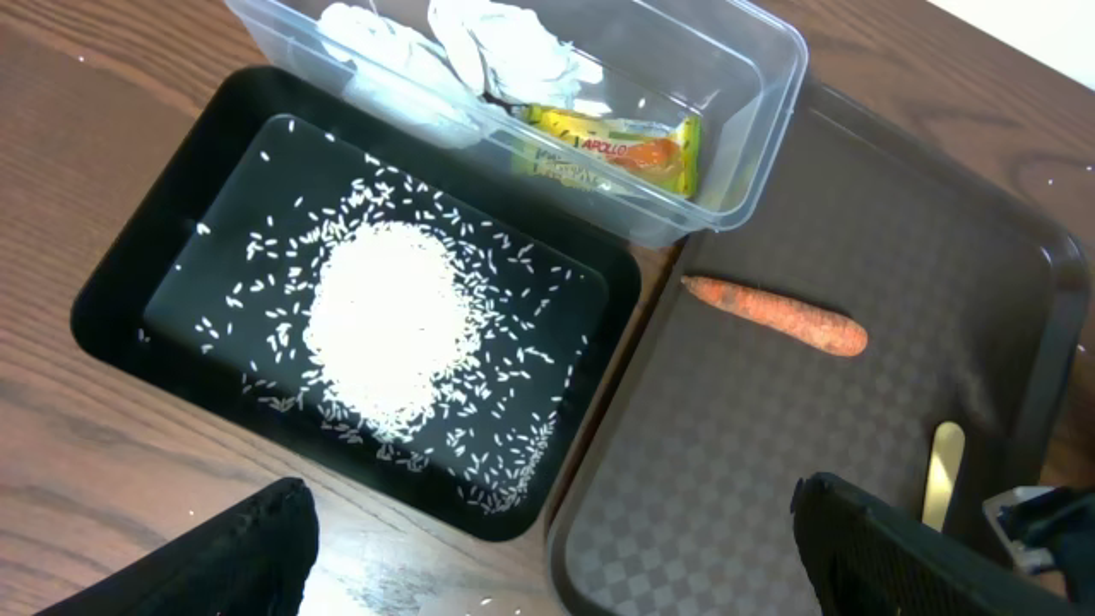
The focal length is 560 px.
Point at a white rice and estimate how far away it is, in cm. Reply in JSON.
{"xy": [385, 317], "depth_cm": 34.6}
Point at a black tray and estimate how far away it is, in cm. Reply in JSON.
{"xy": [118, 272], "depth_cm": 30.0}
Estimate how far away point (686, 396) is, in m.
0.372
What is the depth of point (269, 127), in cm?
35.2
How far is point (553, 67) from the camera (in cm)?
35.9
